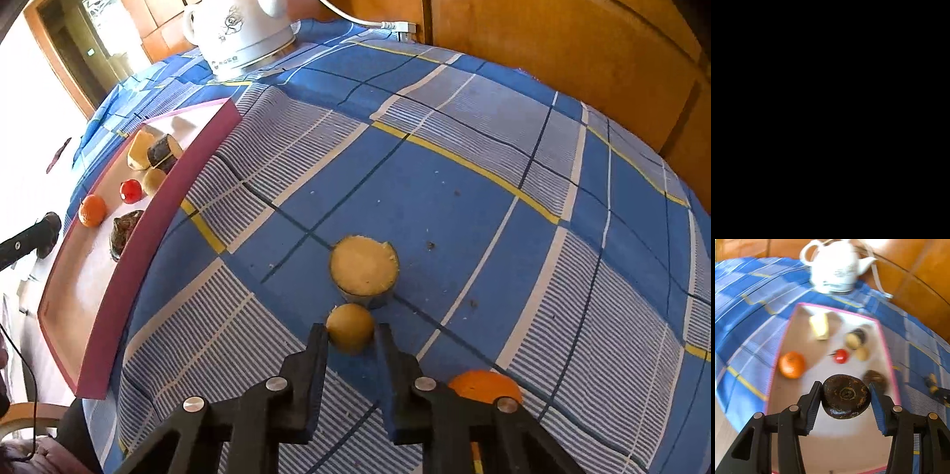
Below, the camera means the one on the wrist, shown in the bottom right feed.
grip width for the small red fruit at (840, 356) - 0.025 meters
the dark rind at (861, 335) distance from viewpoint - 0.230 meters
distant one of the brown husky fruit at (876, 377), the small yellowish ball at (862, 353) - the small yellowish ball
